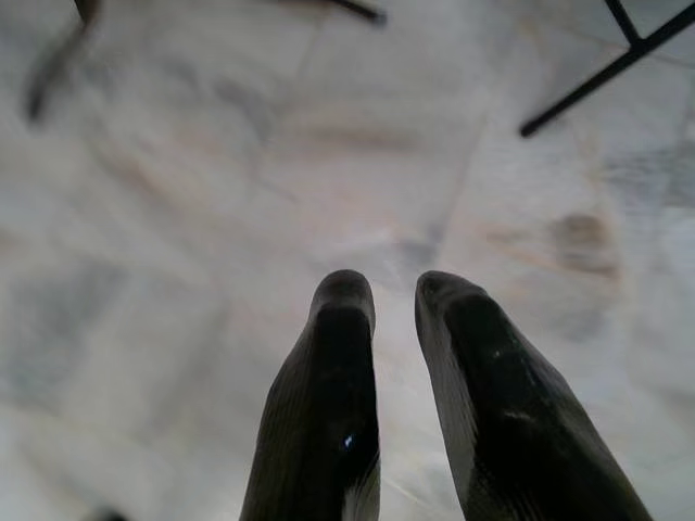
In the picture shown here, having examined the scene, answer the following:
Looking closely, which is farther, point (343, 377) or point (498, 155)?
point (498, 155)

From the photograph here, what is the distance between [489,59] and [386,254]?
447 mm

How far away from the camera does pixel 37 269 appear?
2.463ft

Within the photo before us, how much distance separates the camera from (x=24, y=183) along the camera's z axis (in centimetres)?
76.4

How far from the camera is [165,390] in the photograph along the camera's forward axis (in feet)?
2.391

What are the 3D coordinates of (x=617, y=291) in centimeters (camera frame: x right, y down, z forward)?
(48.4, 6.5, 78.1)

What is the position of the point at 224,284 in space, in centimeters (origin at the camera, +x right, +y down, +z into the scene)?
(-21.4, 5.1, 76.0)

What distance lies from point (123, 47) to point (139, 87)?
3.66 inches

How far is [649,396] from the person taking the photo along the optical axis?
76.8 cm

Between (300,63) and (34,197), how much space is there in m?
0.534

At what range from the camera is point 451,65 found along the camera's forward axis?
849 mm

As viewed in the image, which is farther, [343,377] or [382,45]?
[382,45]

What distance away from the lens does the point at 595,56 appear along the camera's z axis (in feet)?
2.812

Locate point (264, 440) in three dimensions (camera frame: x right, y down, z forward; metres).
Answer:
(-0.012, 0.026, 0.061)

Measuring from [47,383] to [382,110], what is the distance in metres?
0.760

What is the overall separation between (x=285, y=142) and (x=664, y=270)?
73.3 centimetres

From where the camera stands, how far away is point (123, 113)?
0.805 meters

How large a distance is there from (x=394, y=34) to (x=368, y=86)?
0.126 m

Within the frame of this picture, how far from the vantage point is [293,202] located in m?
0.790

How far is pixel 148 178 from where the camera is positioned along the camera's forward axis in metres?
0.779
